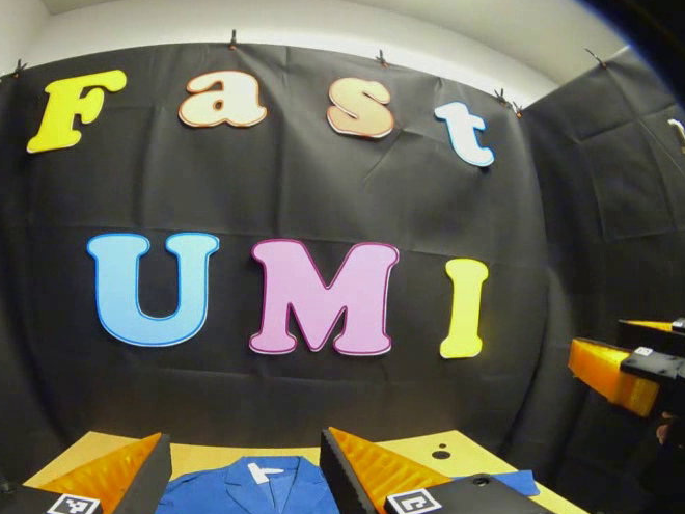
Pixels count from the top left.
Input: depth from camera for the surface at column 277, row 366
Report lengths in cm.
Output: 77.9cm
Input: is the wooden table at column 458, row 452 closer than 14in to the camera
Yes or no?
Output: No
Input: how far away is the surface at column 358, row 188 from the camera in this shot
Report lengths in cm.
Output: 86.8cm
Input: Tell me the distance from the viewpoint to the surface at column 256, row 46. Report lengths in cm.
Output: 86.6cm
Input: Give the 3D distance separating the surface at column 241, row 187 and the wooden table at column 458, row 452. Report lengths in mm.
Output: 1013mm
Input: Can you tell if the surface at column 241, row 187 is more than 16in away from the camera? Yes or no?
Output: Yes
